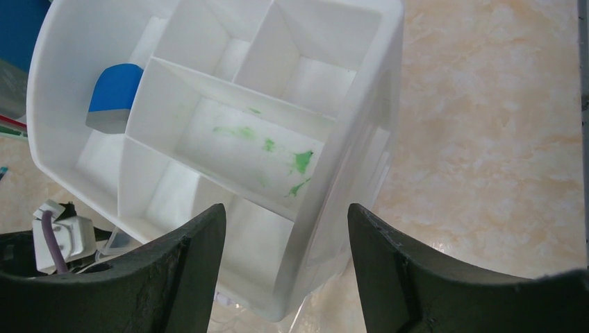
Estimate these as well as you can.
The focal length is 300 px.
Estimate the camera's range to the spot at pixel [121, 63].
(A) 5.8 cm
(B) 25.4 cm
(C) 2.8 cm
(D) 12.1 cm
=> B
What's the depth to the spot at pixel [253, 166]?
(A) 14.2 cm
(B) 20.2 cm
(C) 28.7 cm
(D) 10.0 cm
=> B
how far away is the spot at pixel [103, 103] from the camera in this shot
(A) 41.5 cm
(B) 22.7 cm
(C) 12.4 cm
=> B
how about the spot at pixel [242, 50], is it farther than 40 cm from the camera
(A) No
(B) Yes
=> A
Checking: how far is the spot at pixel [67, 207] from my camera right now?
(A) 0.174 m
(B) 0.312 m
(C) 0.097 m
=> B
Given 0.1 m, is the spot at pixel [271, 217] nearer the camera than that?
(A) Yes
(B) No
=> B
